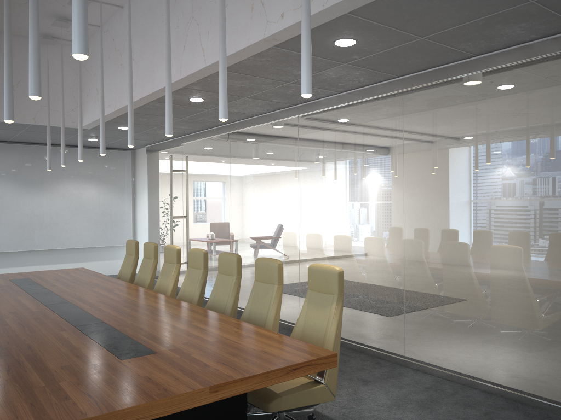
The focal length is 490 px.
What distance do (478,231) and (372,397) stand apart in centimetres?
205

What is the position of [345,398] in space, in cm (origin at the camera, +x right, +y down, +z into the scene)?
(66, 191, 491)

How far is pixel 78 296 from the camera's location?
5.84 m

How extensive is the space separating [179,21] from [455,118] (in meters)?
3.40

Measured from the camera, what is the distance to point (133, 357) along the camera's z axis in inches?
135

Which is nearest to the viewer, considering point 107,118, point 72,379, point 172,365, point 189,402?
point 189,402

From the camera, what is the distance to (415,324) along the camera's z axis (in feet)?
18.9

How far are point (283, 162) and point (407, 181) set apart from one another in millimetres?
2476

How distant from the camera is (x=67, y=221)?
11848 mm

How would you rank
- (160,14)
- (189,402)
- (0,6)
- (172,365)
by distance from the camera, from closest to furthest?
(189,402) < (172,365) < (160,14) < (0,6)

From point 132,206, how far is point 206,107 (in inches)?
251

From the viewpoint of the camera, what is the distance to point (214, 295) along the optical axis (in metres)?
5.85

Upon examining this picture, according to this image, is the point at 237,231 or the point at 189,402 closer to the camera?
the point at 189,402

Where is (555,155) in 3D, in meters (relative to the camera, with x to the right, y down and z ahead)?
(2.54, -0.51, 4.49)

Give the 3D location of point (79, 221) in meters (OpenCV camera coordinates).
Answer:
(-4.98, 0.29, 12.01)

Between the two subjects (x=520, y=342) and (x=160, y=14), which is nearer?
(x=520, y=342)

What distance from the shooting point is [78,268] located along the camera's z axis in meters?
8.48

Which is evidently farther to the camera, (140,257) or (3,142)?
(140,257)

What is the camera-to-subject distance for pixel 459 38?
4514 mm

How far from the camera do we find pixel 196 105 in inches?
290

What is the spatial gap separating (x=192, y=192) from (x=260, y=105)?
3501 millimetres

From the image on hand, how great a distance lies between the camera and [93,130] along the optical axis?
31.9 ft

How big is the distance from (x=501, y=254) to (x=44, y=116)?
7.87 meters
